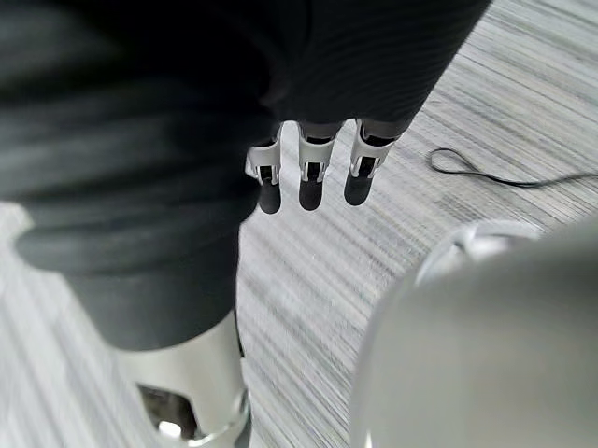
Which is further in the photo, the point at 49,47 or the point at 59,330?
the point at 59,330

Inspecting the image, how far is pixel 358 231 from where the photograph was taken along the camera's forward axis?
54.1 cm

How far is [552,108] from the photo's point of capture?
1.594 ft

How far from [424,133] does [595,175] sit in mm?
271

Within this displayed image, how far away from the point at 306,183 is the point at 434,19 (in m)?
0.13

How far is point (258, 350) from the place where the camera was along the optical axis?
21.63 inches

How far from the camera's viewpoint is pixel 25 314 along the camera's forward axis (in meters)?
0.80

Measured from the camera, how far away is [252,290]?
58.4 cm

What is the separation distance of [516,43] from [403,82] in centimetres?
70.8

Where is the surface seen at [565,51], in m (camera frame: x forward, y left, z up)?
(0.500, -0.502, 0.334)

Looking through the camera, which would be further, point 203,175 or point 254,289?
point 254,289

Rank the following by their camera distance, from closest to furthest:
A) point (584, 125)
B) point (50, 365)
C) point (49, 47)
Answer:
1. point (49, 47)
2. point (584, 125)
3. point (50, 365)

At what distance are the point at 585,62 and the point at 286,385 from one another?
0.79 meters

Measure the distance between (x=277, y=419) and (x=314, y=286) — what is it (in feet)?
0.81

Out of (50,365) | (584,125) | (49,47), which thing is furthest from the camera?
(50,365)

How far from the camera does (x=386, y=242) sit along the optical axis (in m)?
0.52

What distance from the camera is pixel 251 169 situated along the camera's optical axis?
0.14 metres

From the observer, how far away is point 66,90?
0.116 feet

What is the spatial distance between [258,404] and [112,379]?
369 millimetres

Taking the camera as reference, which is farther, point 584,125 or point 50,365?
point 50,365

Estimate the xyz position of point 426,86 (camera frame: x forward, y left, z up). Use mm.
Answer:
(70, -34, 37)

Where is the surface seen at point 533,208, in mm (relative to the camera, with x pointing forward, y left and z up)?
(459, -394, 43)

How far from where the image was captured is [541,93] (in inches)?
19.60
